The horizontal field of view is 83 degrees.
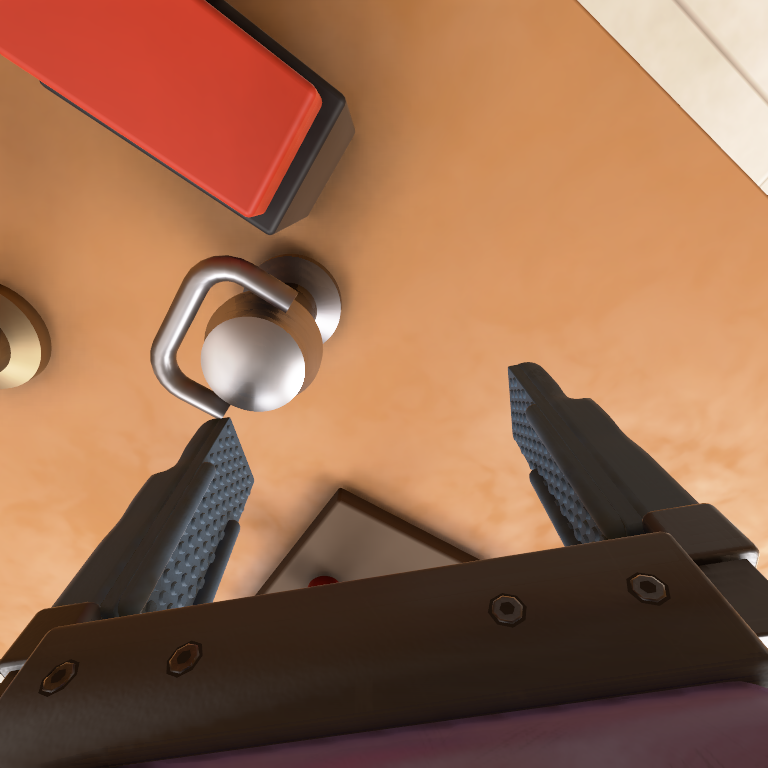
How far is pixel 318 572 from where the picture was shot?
28.1 cm

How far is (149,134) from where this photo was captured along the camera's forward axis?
0.11 metres

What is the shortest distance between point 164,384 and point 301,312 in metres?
0.05

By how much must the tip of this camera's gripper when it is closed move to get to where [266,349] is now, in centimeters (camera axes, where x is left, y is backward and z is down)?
(3.4, 1.4, -2.6)

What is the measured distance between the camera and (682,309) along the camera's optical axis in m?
0.23

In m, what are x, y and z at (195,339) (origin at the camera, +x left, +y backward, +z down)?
(0.099, -0.228, -0.023)

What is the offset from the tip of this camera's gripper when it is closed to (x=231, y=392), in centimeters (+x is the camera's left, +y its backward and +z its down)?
(4.7, 0.8, -1.2)

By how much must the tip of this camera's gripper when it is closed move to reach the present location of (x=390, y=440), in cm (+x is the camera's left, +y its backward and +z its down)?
(-0.7, -10.4, 1.9)

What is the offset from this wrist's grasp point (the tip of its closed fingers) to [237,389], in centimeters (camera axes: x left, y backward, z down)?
(4.5, 0.9, -1.3)

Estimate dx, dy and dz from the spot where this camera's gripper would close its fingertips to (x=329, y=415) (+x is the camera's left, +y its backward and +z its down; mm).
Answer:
(28, -96, 3)

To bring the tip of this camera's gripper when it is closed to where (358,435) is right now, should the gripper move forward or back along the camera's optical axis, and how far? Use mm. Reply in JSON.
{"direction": "forward", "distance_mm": 102}

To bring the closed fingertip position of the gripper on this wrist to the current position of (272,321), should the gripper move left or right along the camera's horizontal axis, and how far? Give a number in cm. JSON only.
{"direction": "left", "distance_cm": 3.2}

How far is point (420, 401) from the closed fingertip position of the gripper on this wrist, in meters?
0.10

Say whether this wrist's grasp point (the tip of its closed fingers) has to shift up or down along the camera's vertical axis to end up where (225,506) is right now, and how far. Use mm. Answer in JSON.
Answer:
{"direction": "down", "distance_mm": 23}

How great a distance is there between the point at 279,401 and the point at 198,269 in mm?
49

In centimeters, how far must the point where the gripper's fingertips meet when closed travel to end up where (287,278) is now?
9.2

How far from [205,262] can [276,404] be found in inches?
1.98

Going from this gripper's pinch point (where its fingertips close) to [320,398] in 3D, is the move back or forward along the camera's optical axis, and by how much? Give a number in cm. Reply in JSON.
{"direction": "forward", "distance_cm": 9.2}

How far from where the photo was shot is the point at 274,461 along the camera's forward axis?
0.857ft

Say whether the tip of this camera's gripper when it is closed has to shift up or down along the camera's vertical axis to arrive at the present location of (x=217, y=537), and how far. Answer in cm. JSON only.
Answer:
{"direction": "down", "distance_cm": 3.0}
